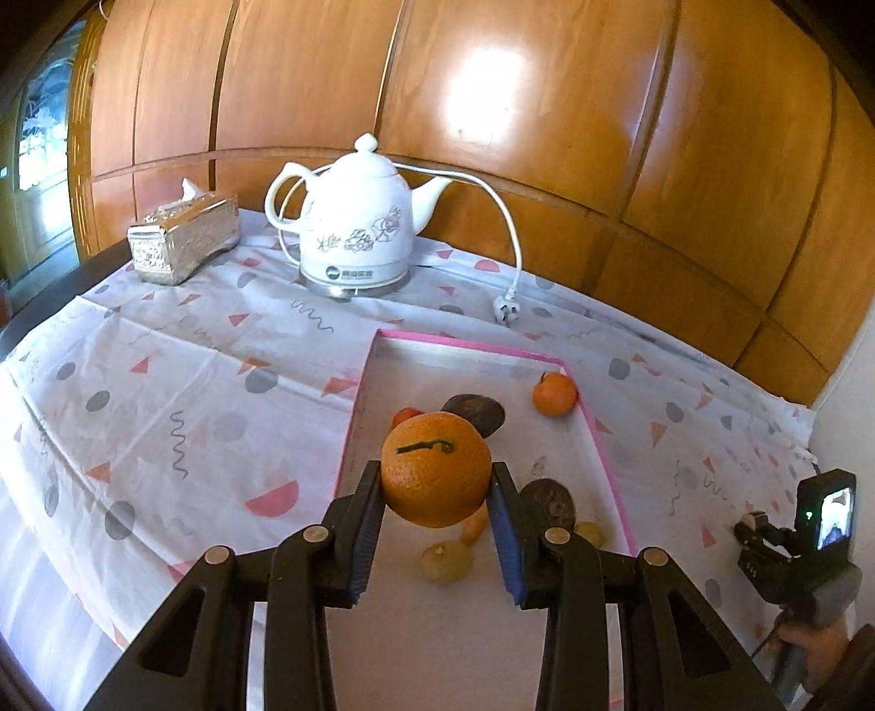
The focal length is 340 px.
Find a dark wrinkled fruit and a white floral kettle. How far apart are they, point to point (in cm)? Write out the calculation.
Dark wrinkled fruit: pixel (481, 411), depth ≈ 24.3 cm
White floral kettle: pixel (360, 220), depth ≈ 33.5 cm
Gap across the image ≈ 23.0 cm
Depth gap = 33.5 - 24.3 = 9.2 cm
Straight-line distance = √(gap across the image² + depth gap²) = √(23.0² + 9.2²) = 24.8 cm
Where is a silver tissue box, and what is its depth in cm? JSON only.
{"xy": [180, 235], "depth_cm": 33.5}
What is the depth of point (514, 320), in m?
0.423
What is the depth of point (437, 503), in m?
0.098
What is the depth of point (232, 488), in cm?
18.6
